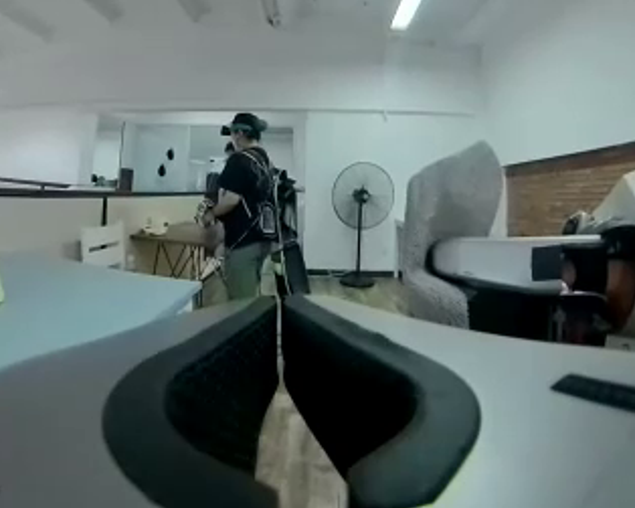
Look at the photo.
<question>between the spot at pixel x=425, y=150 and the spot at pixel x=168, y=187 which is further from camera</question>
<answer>the spot at pixel x=168, y=187</answer>
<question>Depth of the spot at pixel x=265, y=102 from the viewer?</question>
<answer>3.6 m</answer>
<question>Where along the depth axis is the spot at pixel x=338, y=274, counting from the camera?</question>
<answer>4.1 m</answer>
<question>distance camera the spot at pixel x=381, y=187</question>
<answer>3.7 m</answer>
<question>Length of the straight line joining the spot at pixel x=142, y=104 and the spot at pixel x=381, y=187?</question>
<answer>3.6 m</answer>
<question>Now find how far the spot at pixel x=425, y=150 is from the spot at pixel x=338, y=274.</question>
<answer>2.0 m</answer>
